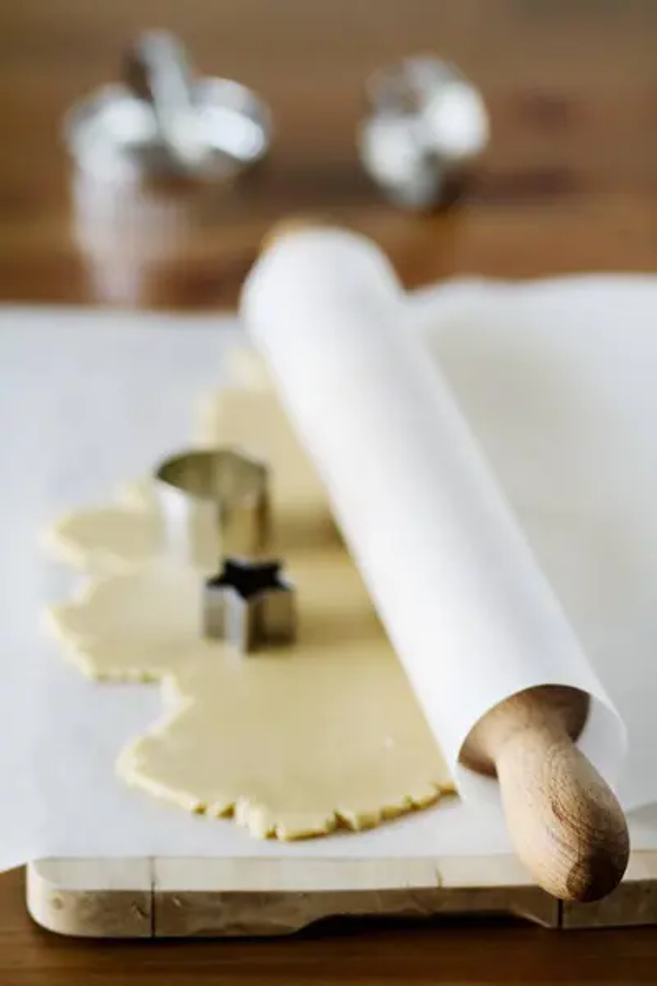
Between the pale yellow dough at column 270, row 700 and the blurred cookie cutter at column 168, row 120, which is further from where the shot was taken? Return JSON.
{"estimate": "blurred cookie cutter"}
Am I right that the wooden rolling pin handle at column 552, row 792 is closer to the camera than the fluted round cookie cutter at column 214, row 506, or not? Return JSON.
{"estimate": true}
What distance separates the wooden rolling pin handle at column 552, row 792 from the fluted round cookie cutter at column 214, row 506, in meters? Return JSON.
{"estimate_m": 0.268}
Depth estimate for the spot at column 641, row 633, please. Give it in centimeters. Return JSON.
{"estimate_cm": 113.1}
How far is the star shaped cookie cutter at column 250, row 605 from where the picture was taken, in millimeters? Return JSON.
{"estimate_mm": 1146}
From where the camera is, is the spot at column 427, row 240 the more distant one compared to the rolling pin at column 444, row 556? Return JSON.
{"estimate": true}
